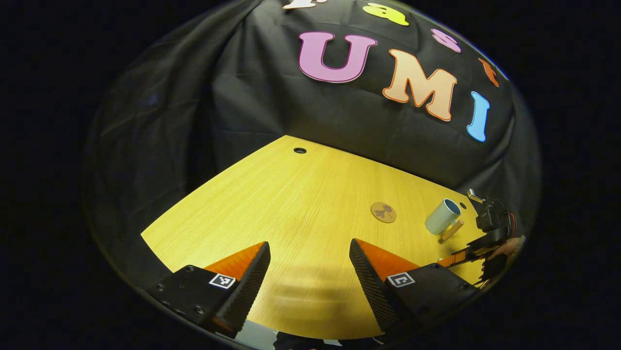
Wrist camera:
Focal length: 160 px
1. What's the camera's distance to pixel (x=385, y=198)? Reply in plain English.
Estimated at 18.2 inches.
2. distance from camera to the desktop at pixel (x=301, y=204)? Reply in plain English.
I'd estimate 14.2 inches.
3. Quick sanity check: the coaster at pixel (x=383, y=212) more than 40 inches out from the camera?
no
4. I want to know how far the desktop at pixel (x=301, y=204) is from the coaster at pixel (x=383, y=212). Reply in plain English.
Approximately 9.3 inches.
